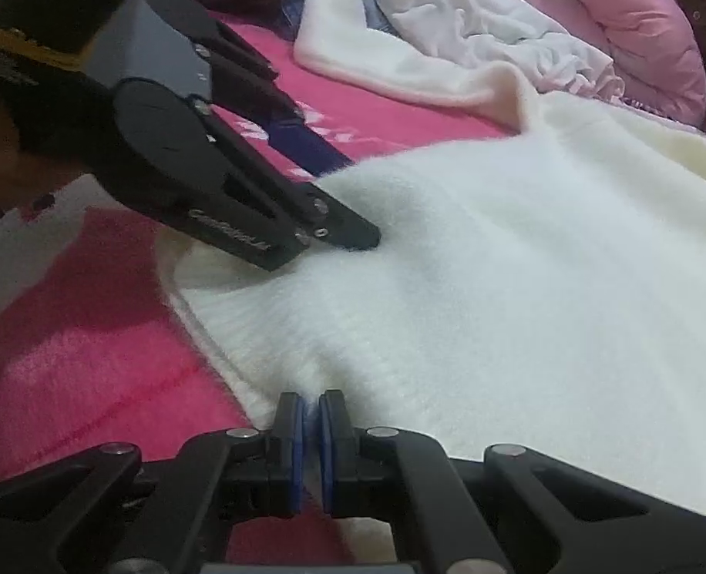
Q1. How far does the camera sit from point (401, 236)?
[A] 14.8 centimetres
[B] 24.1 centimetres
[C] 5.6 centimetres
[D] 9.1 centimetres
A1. B

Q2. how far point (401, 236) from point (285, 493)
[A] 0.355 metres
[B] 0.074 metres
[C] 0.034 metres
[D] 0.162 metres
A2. D

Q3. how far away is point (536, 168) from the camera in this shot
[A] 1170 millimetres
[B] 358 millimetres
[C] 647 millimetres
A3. B

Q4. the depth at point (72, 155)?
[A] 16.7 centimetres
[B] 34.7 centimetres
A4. A

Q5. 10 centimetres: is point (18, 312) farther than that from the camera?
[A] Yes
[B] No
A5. A

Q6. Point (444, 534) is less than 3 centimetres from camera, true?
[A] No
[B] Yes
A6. A

